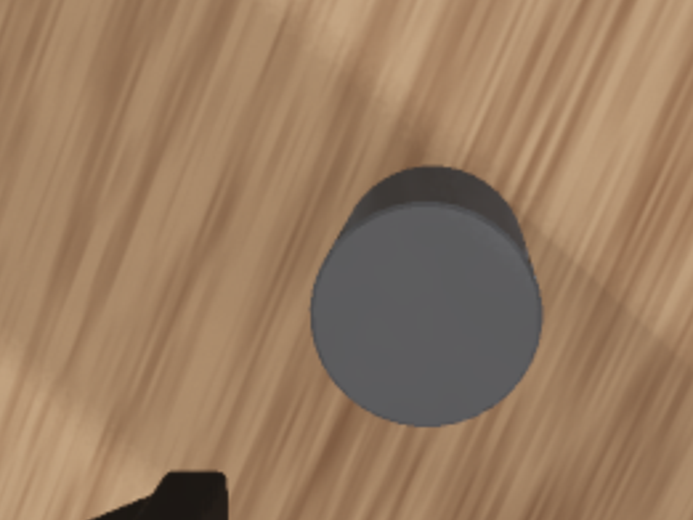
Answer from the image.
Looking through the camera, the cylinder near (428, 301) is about 19.1 cm away.
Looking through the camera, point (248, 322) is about 24.9 cm away.
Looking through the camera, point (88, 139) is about 24.4 cm away.
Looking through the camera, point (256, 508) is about 25.9 cm away.
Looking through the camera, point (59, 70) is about 24.1 cm away.
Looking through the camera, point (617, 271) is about 23.8 cm away.
